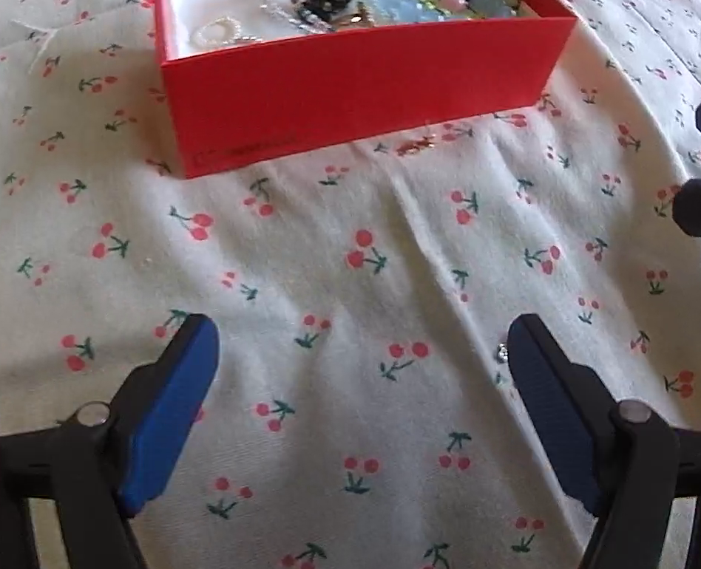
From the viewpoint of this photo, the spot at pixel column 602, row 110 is 20.5cm away.
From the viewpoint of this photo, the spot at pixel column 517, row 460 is 13.8cm away.
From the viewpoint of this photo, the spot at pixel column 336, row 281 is 16.1cm away.
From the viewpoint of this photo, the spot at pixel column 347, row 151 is 18.1cm away.
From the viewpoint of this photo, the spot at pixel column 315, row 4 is 16.5cm away.
